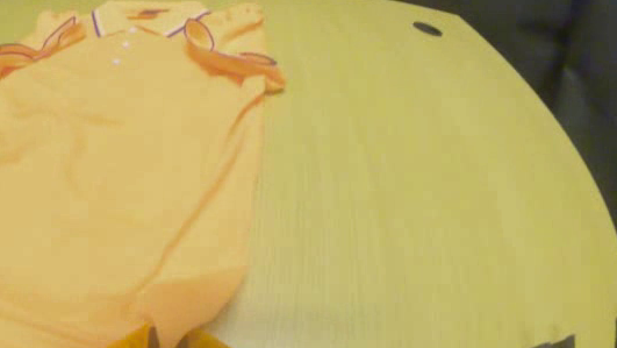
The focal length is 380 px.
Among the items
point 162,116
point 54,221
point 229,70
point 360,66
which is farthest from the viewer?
point 360,66

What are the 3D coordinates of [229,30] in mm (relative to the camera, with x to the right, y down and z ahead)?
(-87, -203, 427)

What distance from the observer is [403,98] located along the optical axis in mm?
411

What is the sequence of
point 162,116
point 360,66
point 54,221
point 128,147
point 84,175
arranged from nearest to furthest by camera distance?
point 54,221 < point 84,175 < point 128,147 < point 162,116 < point 360,66

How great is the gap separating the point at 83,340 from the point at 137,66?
330 mm

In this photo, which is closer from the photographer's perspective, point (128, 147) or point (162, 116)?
point (128, 147)

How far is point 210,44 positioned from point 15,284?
0.343 meters

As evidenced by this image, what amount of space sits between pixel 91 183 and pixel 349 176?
0.679 ft

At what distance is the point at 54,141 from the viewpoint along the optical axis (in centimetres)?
26.3

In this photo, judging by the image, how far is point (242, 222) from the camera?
0.255 m

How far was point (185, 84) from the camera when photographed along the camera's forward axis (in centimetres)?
35.5

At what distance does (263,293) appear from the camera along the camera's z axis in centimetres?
22.2

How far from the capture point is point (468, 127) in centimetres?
39.9

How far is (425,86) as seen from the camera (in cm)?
44.2

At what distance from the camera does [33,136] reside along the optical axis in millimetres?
261

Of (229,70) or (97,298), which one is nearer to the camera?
(97,298)

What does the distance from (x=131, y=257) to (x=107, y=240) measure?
0.078ft

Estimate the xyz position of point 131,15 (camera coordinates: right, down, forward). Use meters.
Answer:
(-0.238, -0.269, 0.453)

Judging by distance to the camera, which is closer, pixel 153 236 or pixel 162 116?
pixel 153 236

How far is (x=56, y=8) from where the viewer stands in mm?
468

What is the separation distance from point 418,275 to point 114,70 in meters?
0.375

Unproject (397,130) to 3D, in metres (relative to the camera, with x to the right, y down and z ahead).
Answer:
(0.093, -0.047, 0.365)
